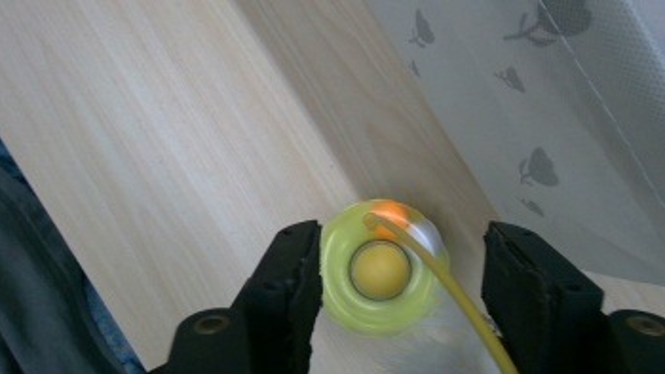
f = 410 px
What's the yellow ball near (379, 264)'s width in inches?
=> 1.4
